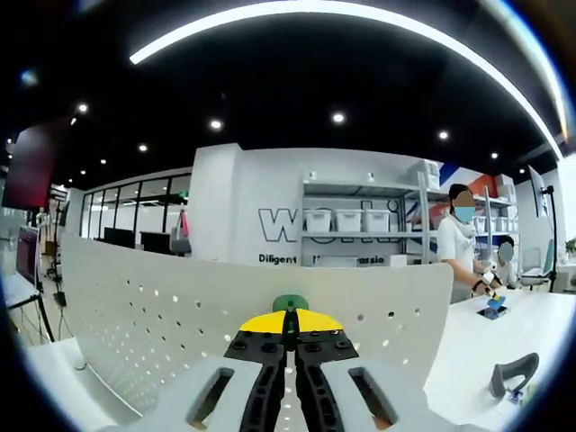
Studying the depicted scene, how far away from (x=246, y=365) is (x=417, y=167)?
2887 mm

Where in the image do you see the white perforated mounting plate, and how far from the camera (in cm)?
(180, 315), 13.6 cm

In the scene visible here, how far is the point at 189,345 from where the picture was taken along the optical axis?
5.19 inches

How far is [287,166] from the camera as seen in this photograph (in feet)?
8.87

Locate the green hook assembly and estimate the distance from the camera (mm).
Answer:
[289, 303], 124 mm

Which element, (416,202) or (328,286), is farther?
(416,202)

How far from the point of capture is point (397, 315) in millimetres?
119

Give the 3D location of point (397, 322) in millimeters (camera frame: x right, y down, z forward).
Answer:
(84, 79, 118)

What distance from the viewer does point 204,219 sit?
244.2 centimetres

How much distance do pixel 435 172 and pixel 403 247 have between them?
116.2cm

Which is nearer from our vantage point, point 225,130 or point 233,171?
point 233,171

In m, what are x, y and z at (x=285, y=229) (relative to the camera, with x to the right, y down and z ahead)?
(-0.069, 0.101, 2.593)

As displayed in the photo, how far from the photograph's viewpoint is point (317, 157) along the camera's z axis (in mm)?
2690

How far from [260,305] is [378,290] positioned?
88 millimetres

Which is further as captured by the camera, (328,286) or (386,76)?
(386,76)

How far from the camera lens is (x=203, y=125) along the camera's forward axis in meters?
2.60

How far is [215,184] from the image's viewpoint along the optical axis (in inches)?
98.25

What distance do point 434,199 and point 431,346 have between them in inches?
114.86

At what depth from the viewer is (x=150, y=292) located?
0.14 metres
